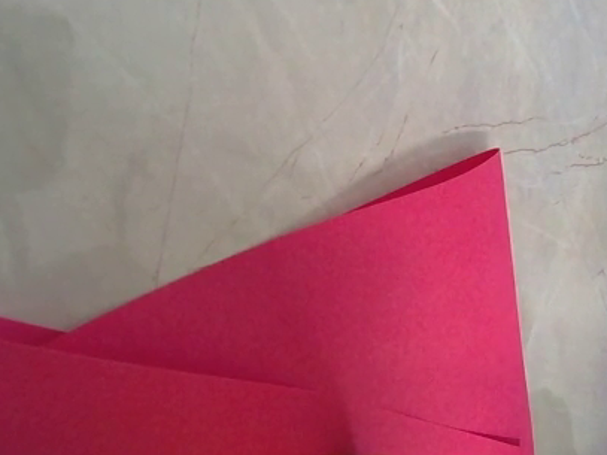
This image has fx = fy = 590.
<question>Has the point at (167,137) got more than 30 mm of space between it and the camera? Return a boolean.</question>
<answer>true</answer>
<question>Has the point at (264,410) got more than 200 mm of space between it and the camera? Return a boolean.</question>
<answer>false</answer>
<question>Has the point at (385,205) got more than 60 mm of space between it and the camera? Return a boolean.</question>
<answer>true</answer>
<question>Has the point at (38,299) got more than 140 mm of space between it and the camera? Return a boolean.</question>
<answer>false</answer>
